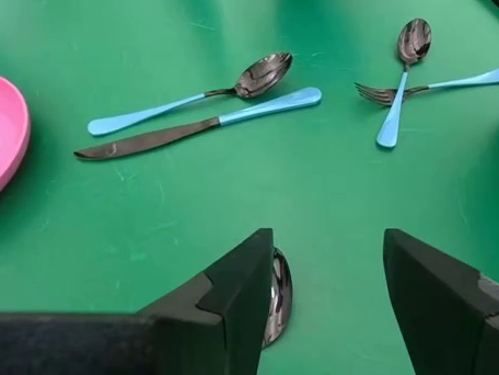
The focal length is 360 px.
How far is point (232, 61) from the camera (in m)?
0.377
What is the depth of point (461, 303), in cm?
6.5
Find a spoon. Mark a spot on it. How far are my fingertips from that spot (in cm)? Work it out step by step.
Where the fingertips would meet: pixel (330, 239), depth: about 10.9 cm
Spoon: pixel (279, 298), depth: about 23.3 cm
Ahead = object depth - fingertip depth = 23.3 - 10.9 = 12.4 cm
Right of the fingertips: about -2.1 cm
Down from the fingertips: about 6.0 cm
Total distance = sqrt(ahead^2 + right^2 + down^2) = sqrt(12.4^2 + (-2.1)^2 + 6.0^2) = 13.9 cm
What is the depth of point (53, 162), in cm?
30.7
